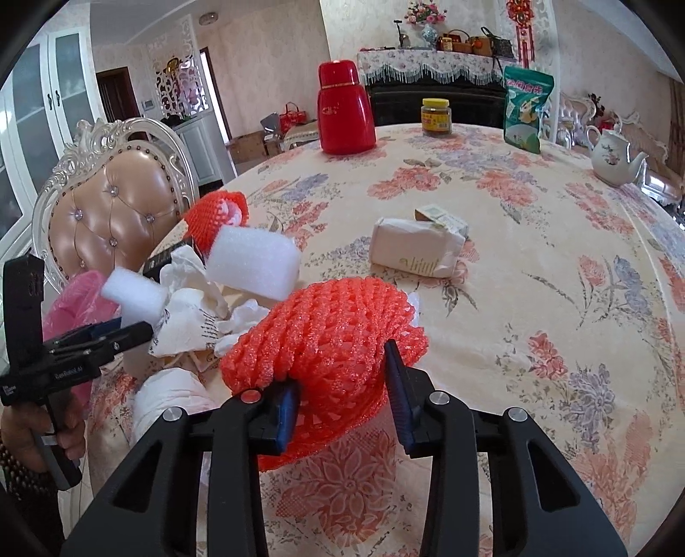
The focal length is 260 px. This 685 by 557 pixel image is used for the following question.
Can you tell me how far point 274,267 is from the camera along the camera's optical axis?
206 mm

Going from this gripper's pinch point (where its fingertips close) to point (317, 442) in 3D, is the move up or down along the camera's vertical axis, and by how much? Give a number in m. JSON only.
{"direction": "down", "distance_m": 0.031}

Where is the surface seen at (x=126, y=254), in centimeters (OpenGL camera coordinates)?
(-54.8, 7.2, -49.7)

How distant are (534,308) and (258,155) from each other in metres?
4.108

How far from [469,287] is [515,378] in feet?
0.334

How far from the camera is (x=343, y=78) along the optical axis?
461 mm

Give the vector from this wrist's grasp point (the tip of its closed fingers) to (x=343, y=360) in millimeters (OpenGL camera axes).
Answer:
(-1, 7, 30)

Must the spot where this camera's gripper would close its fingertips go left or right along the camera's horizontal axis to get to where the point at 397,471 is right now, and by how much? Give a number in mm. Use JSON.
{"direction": "right", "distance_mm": 32}

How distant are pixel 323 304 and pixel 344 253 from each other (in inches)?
7.12

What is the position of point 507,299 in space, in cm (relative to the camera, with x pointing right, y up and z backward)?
(15.5, -1.5, -21.7)

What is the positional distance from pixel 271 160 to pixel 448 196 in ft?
1.598

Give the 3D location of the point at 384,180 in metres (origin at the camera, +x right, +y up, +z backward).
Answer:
(0.070, 0.180, -0.433)

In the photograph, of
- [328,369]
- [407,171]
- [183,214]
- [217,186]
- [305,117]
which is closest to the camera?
[328,369]

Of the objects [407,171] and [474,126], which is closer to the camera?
[407,171]

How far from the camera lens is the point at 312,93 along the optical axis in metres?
3.071

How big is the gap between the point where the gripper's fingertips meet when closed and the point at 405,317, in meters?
0.039

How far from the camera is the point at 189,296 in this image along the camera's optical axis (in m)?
0.204

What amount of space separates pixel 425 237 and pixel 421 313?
70 mm

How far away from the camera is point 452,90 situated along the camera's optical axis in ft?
5.566

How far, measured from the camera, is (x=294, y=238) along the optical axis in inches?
13.34

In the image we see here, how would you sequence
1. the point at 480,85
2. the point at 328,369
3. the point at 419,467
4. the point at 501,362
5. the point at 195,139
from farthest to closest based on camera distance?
1. the point at 195,139
2. the point at 480,85
3. the point at 501,362
4. the point at 419,467
5. the point at 328,369

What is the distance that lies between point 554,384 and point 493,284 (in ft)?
0.385

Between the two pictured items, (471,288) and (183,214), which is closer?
(471,288)

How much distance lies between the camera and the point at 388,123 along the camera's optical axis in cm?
192.8

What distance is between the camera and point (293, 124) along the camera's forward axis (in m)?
3.216

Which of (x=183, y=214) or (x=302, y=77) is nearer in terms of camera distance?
(x=183, y=214)

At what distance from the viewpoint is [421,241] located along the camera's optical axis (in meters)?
0.234
